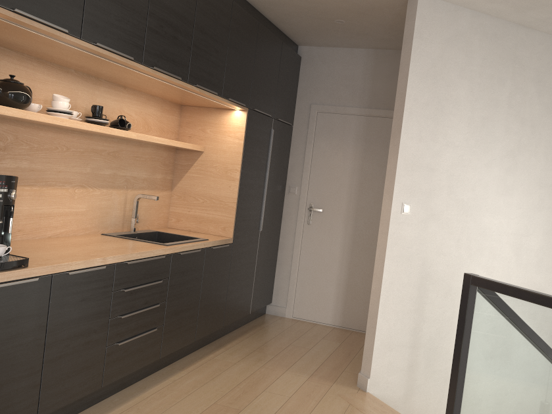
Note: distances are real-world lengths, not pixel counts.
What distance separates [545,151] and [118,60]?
3.27 meters

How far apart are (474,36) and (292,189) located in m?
2.35

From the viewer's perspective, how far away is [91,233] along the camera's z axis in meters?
3.91

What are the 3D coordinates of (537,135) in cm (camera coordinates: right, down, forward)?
(200, -55, 445)

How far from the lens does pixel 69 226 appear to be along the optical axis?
3694mm

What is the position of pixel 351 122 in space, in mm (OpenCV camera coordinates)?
(723, -819, 5614)

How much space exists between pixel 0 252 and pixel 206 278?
78.7 inches

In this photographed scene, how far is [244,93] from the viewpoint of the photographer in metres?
4.54

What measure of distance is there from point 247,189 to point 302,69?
160cm

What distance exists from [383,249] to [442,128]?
94cm

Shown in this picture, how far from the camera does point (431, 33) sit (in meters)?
3.92

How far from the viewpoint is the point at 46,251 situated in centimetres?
304

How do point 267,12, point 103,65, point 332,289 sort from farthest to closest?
point 332,289 > point 267,12 > point 103,65

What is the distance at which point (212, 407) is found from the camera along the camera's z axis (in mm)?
3416

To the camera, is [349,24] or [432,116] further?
[349,24]

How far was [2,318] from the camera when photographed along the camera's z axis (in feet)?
8.06

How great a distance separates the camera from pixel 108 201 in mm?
4047

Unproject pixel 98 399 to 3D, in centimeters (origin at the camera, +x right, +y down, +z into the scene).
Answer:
(-100, 108, 329)

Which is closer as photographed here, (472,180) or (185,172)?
(472,180)

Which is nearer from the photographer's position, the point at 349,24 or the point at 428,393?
the point at 428,393

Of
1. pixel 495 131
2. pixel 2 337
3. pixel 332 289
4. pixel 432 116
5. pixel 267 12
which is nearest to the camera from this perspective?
pixel 2 337

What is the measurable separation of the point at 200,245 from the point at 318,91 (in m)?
2.31

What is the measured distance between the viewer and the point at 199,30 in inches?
147
